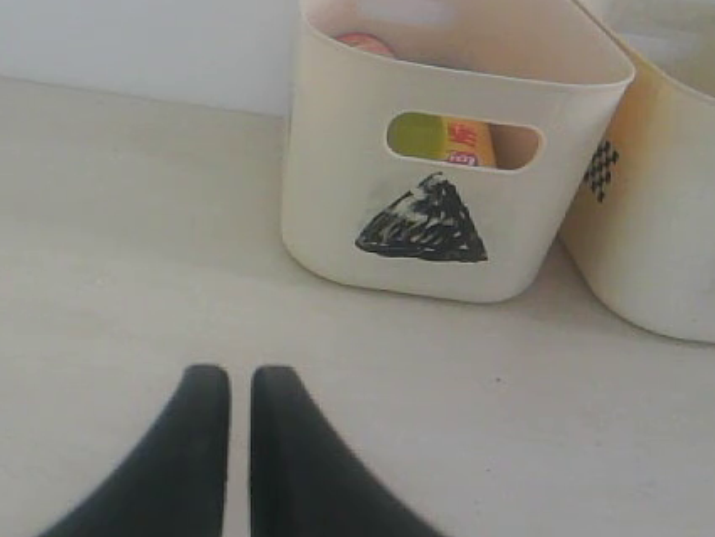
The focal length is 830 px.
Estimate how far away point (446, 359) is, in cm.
43.4
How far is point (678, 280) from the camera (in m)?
0.45
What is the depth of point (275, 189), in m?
0.57
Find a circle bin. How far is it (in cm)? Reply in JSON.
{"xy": [500, 51], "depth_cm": 60.2}
